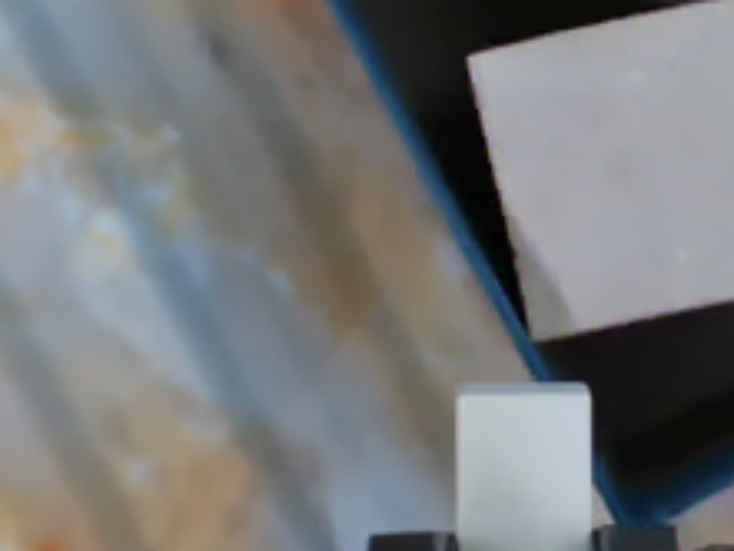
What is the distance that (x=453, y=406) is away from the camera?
366 millimetres

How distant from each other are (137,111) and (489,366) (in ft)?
0.345

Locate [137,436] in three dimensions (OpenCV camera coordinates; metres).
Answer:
(-0.055, 0.039, 0.376)

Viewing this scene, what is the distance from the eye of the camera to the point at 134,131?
37.0cm

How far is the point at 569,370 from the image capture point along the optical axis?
357 millimetres

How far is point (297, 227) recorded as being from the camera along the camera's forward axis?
367 millimetres

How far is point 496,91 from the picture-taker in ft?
0.968

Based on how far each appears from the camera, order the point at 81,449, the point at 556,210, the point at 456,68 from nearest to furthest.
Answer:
the point at 556,210
the point at 456,68
the point at 81,449

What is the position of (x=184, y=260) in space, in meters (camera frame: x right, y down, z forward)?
(-0.044, -0.004, 0.371)

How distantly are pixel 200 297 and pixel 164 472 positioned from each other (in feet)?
0.143

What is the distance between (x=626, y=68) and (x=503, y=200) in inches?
1.42

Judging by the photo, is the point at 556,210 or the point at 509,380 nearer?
the point at 556,210

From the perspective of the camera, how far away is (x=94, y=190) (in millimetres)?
372

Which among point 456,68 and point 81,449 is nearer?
point 456,68

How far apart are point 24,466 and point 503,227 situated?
0.467ft

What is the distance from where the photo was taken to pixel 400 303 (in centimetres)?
36.5

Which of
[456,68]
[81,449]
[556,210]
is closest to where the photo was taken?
[556,210]

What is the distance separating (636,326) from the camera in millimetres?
356

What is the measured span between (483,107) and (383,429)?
0.103m

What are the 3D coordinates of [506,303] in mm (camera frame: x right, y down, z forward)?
(27, 6, 293)

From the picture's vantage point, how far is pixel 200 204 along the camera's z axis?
1.212 ft

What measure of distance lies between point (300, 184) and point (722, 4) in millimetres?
120
